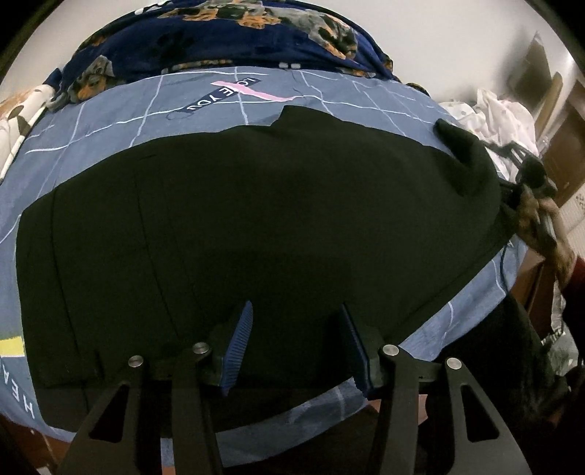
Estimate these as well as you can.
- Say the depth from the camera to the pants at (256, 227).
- I'd estimate 13.1 cm.
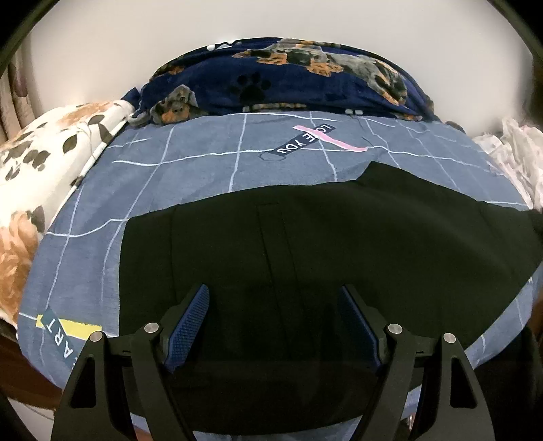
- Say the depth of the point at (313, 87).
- I'd estimate 33.4 cm.
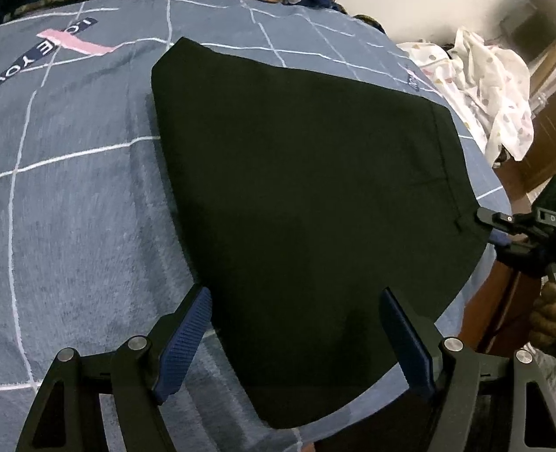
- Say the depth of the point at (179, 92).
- I'd estimate 14.9 cm.
